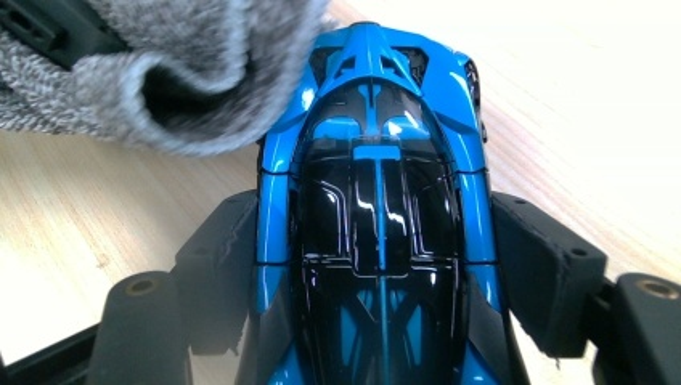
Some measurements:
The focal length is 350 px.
depth reading for point column 299, row 158: 3.3 inches
depth reading for the cloth located at column 159, row 72: 4.0 inches
depth reading for the blue toy car located at column 378, row 199: 3.1 inches
